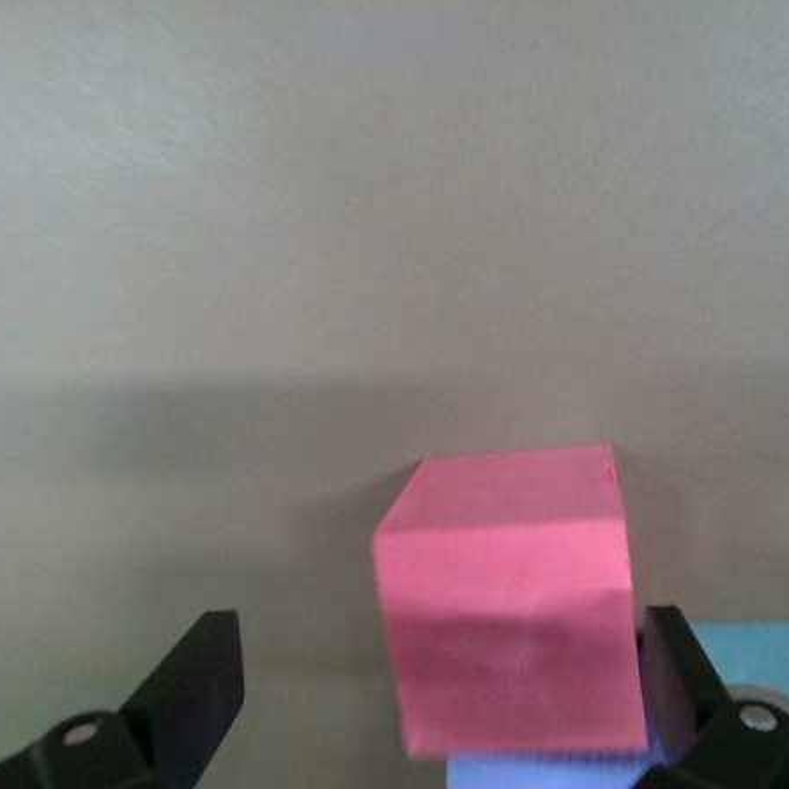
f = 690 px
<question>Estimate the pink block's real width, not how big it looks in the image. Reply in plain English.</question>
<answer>About 0.057 m.</answer>
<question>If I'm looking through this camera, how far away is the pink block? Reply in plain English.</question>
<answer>I'd estimate 0.156 m.</answer>
